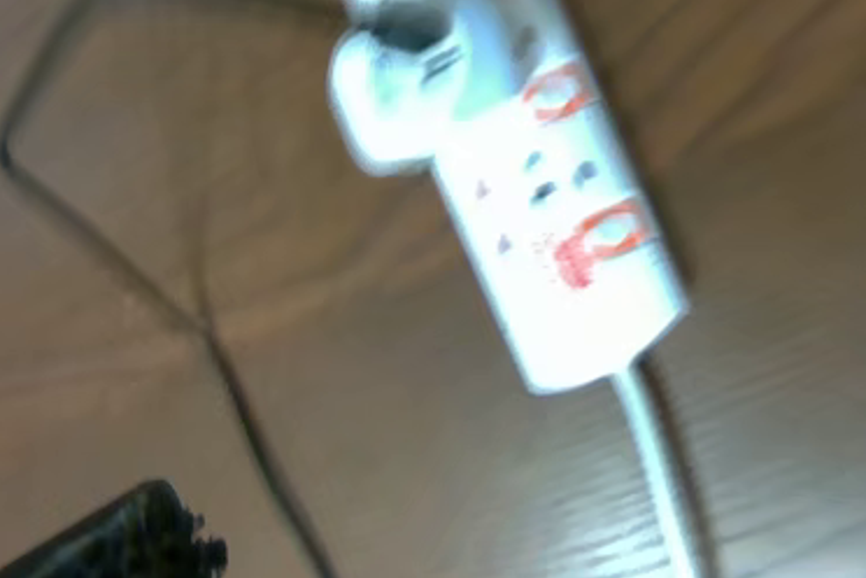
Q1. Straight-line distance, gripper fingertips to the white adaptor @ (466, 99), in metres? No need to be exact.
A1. 0.18 metres.

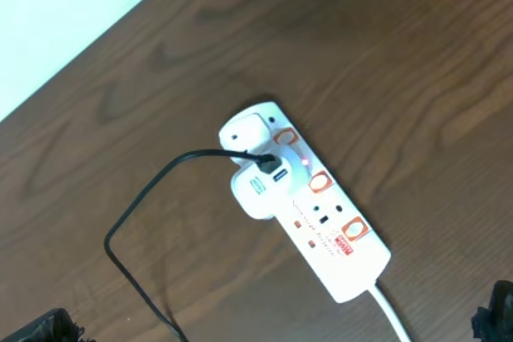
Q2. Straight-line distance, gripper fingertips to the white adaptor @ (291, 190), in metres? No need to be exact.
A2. 0.27 metres.

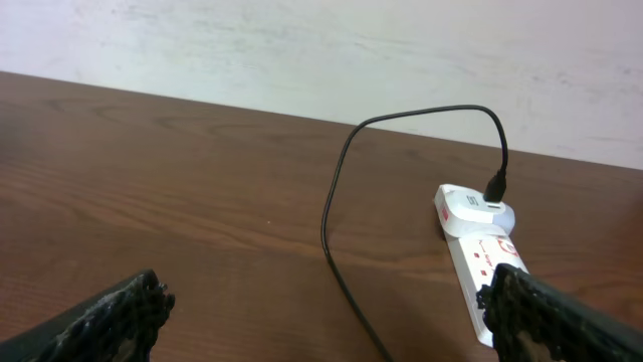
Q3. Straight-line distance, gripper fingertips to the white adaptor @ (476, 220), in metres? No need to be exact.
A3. 0.29 metres.

